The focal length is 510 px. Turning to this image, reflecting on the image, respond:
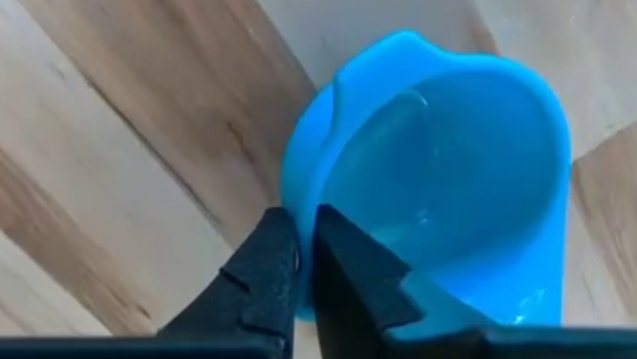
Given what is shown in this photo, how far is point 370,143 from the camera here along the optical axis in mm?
129

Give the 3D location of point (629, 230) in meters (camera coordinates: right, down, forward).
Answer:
(0.095, 0.015, 0.171)

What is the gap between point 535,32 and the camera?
136 mm

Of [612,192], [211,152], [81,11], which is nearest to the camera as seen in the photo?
[81,11]

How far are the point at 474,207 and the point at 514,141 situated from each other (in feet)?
0.064

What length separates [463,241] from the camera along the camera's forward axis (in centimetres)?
13.8

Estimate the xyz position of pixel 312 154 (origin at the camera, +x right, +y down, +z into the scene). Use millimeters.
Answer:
(-2, -5, 105)

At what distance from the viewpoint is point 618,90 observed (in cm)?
14.9

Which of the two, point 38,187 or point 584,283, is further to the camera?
point 584,283

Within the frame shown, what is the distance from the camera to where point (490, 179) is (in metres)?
0.135

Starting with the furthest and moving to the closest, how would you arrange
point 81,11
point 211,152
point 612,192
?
point 612,192 → point 211,152 → point 81,11

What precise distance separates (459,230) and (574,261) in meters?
0.056

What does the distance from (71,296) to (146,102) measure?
0.199 ft

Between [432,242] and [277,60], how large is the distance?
62mm

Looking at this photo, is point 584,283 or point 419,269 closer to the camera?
point 419,269

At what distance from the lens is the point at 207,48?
0.119 m

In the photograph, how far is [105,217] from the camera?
5.14 inches

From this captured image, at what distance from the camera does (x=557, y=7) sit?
13.5 cm

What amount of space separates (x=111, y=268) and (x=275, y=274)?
0.081 meters

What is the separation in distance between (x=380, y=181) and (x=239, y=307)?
0.252 feet

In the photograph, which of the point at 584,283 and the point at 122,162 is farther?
the point at 584,283

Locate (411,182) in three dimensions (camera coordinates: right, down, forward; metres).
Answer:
(0.024, 0.001, 0.138)

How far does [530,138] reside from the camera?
129mm
